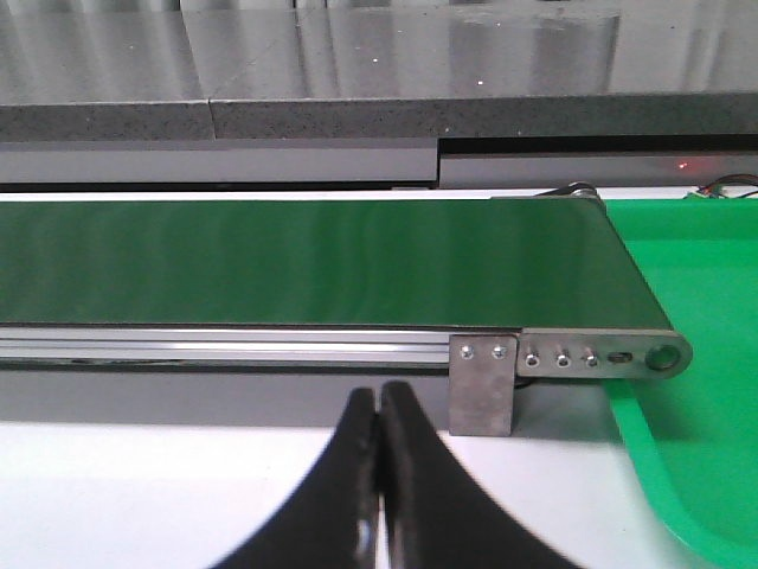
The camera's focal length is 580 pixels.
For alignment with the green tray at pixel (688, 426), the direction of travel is right.
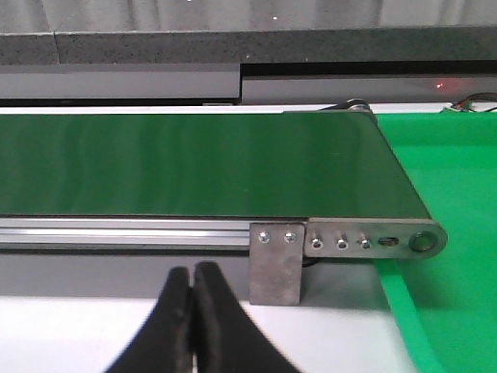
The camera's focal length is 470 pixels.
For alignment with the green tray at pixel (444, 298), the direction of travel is right.
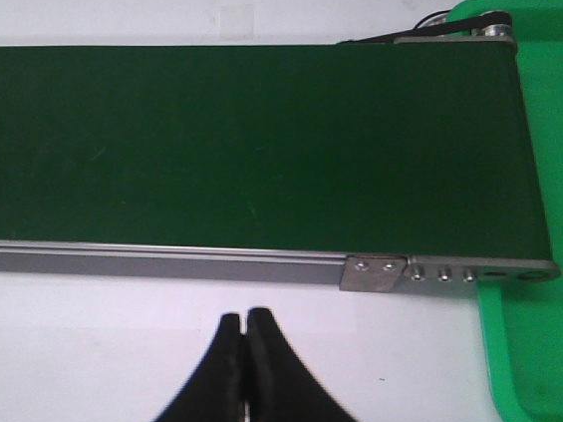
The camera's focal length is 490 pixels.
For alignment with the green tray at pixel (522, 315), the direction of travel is right.
